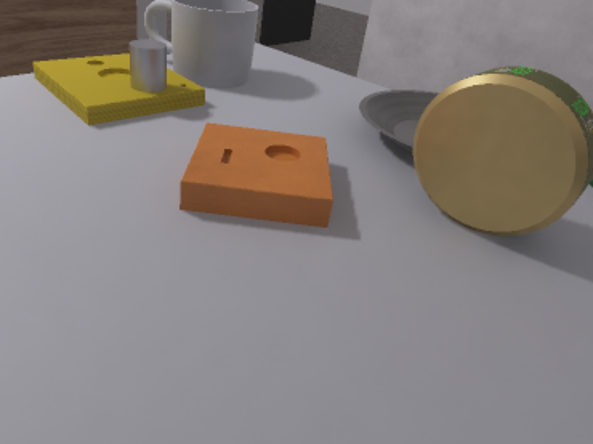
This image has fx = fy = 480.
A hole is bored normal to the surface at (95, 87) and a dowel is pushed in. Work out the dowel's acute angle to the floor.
~89°.
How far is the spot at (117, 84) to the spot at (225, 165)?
~6 inches.
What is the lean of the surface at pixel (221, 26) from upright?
~1°.
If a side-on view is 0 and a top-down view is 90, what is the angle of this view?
~33°.
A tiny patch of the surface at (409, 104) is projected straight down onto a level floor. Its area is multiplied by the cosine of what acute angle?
~31°.
